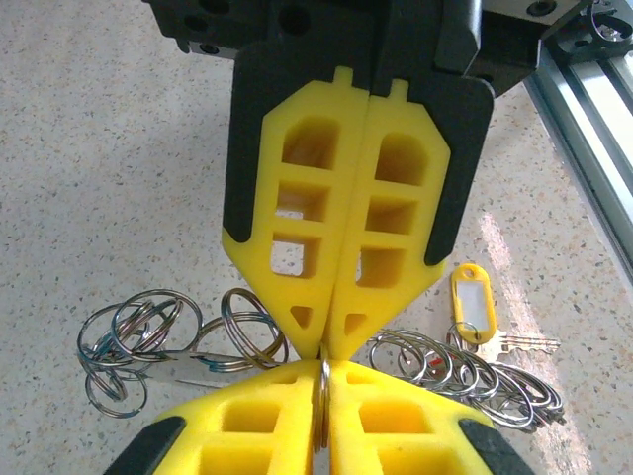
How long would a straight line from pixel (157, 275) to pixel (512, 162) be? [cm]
~25.6 centimeters
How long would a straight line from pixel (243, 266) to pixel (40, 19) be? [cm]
~48.0 centimeters
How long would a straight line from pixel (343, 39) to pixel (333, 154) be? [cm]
~2.2 centimeters
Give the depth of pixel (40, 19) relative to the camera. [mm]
~399 millimeters
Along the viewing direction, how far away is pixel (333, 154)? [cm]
~7.8 centimeters
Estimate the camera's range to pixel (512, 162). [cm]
~26.7 centimeters
